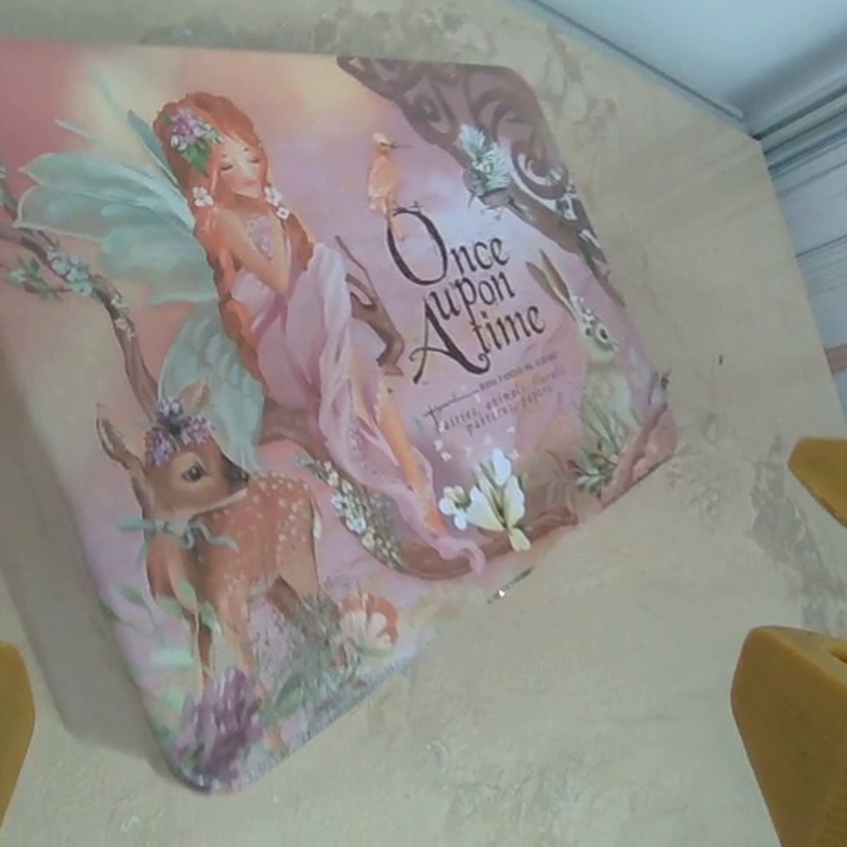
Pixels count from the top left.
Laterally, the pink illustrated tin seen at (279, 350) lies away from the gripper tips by 1 inch left.
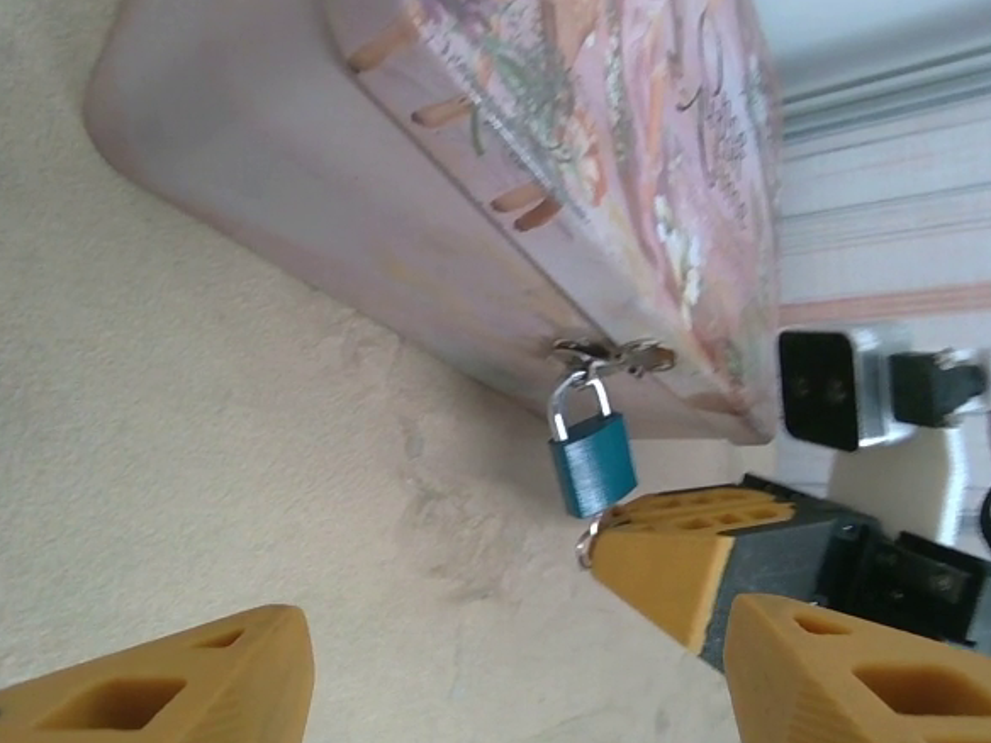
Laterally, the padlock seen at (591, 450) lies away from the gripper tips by 1 inch right.
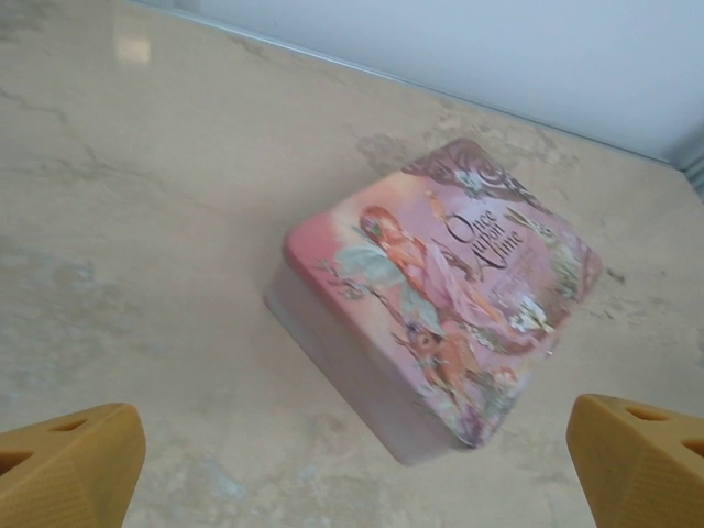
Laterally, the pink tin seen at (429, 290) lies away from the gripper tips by 2 inches right.
